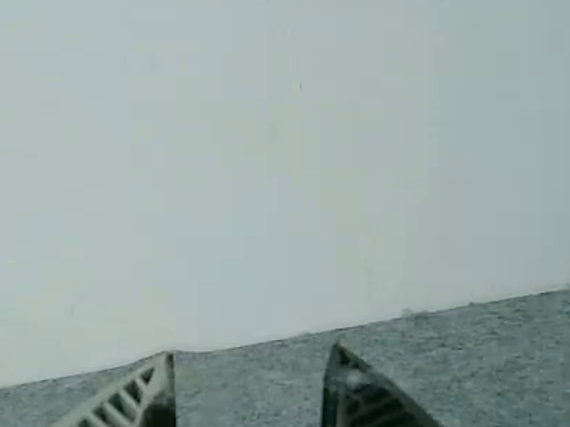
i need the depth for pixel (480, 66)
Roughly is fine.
Close to 435 millimeters.

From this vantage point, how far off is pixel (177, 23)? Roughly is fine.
Roughly 421 millimeters.

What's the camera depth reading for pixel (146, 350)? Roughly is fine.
472 millimeters.

